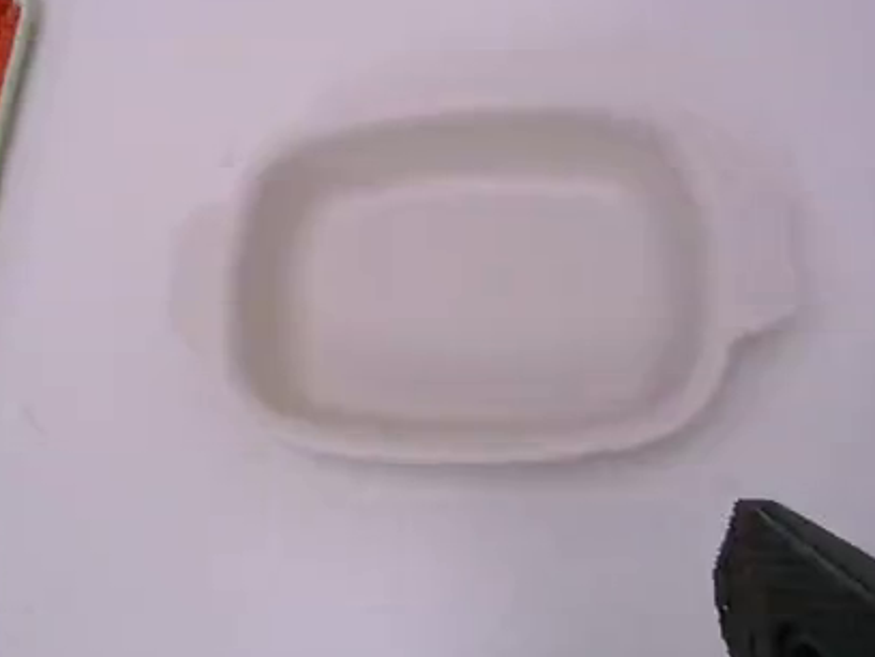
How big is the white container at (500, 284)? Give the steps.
Physical size ≈ 23.7 cm
Opposite edges: (176, 292), (796, 277)
Apparent size = √((796 - 176)² + (292 - 277)²) = 620 px
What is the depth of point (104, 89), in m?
0.46
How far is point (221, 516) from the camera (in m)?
0.36
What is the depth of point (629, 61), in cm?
38.0
